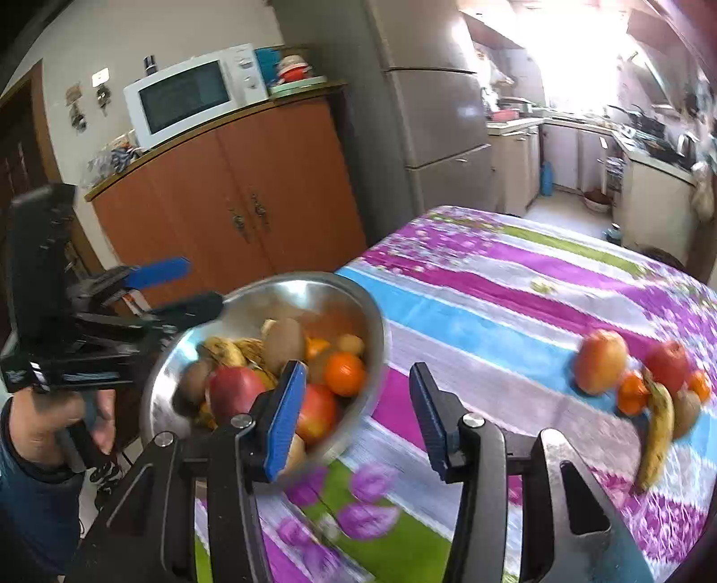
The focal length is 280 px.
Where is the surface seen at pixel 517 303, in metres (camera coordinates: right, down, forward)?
(0.229, 0.009, 0.348)

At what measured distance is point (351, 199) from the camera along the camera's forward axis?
3.406 feet

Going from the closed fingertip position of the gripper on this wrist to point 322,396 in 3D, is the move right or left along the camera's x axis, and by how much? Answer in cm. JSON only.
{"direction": "left", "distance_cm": 3.6}

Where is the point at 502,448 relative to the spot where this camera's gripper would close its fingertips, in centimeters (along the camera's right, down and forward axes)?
(4.1, 0.7, -6.6)

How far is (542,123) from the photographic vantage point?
2.085m

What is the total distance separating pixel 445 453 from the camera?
0.231 feet

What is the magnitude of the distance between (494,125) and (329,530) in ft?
6.988

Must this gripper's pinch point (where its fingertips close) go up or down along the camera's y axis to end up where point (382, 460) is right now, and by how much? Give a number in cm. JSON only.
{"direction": "down", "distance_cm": 12.3}

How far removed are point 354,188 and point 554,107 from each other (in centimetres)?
327.7

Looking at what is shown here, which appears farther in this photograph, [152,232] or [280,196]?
[280,196]

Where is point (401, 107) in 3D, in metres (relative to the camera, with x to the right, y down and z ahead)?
(0.140, -0.619, 0.732)

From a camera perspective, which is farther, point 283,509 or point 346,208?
point 346,208

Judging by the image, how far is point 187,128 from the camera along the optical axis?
59.7 centimetres

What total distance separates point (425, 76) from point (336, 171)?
0.496 metres

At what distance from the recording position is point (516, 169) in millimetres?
1617

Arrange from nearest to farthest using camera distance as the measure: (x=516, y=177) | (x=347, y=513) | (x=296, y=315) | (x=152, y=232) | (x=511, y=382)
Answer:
(x=347, y=513)
(x=511, y=382)
(x=296, y=315)
(x=152, y=232)
(x=516, y=177)

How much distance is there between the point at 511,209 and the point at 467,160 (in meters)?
1.029

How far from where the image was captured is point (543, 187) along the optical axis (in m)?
2.320

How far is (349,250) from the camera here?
1.099m

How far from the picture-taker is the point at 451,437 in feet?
0.244

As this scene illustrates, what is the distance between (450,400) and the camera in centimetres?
9.1

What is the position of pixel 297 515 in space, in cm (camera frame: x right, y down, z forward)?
(-5.9, 21.1, 20.0)

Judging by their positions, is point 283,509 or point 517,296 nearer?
point 283,509

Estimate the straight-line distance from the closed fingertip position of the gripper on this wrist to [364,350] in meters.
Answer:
0.157

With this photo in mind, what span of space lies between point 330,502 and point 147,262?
0.821 m

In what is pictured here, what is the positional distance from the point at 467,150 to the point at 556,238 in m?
0.730

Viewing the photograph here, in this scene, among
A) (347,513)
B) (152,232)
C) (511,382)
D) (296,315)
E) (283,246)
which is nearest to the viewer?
(347,513)
